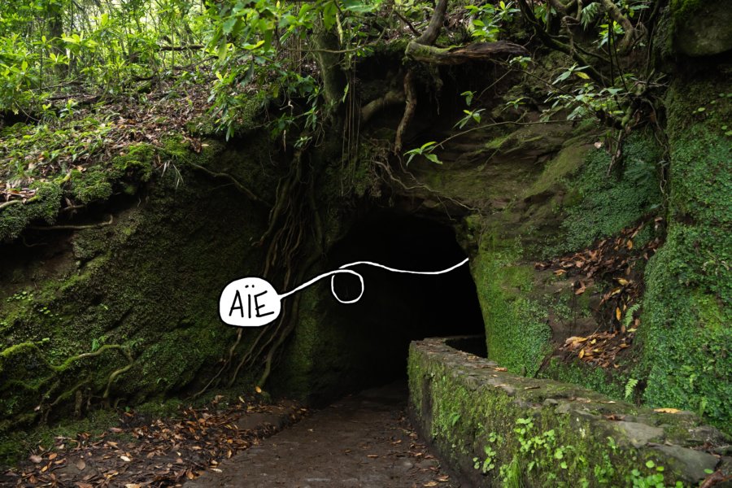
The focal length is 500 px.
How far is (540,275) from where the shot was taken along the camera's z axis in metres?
5.66

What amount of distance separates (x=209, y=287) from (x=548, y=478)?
16.7 ft

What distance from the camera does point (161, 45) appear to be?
8773mm

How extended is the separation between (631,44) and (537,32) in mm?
1028

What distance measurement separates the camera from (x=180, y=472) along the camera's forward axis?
14.6ft

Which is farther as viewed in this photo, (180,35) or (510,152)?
(180,35)

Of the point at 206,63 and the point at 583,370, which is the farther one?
the point at 206,63

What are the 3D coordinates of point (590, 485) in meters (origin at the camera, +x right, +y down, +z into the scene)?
(1.03, 1.10, 2.30)

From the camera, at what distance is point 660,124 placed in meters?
4.88

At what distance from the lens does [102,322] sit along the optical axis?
530 cm

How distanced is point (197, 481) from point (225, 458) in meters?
0.68

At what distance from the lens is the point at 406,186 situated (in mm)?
7629

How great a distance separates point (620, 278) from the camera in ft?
15.8

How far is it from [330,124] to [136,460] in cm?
513

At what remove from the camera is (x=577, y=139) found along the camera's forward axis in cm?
622

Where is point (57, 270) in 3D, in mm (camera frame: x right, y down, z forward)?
(-3199, 274, 5219)

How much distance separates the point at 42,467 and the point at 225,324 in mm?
2853

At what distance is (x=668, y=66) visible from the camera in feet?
13.2

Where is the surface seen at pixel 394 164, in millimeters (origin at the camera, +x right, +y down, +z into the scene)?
(446, -1224, 7773)

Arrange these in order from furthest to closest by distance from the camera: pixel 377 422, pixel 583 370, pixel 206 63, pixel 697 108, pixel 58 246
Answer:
pixel 206 63 → pixel 377 422 → pixel 58 246 → pixel 583 370 → pixel 697 108

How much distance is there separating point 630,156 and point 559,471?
3933 millimetres

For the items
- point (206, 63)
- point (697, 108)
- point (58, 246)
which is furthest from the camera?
point (206, 63)

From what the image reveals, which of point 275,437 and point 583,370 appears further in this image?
point 275,437
